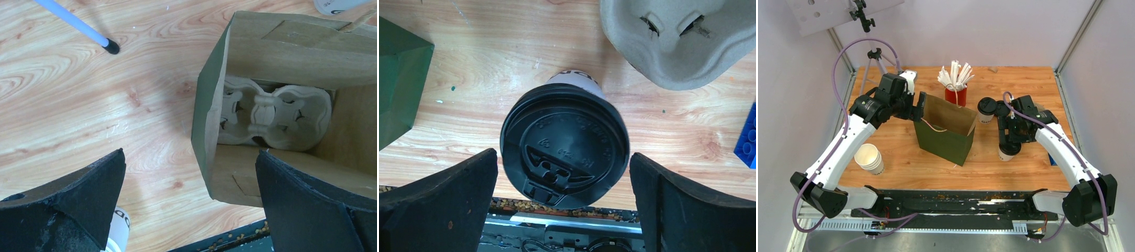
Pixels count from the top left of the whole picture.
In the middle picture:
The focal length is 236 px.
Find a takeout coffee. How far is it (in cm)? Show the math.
Location: (564, 144)
Endpoints: (511, 183), (614, 107)
Apparent span = √((614 − 511)² + (183 − 107)²) = 128 px
Physical span ≈ 7.9 cm
Distance from the camera = focal length × physical span / apparent span = 236 × 7.9 / 128 = 14.6 cm
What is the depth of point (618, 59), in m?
0.238
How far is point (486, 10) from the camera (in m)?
0.224
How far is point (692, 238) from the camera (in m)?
0.070
